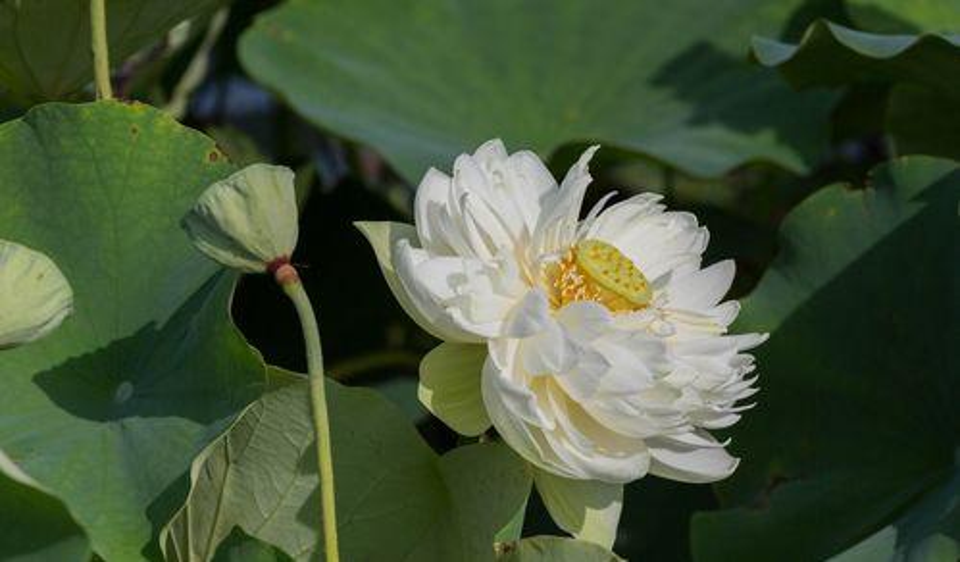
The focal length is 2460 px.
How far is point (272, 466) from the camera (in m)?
0.955
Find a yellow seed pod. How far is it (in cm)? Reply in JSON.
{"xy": [612, 272], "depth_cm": 94.4}
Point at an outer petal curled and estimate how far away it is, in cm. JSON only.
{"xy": [454, 385], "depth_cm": 94.8}
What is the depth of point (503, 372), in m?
0.906
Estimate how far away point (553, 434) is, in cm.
91.6
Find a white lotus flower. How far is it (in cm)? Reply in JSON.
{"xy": [572, 330], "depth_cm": 90.9}
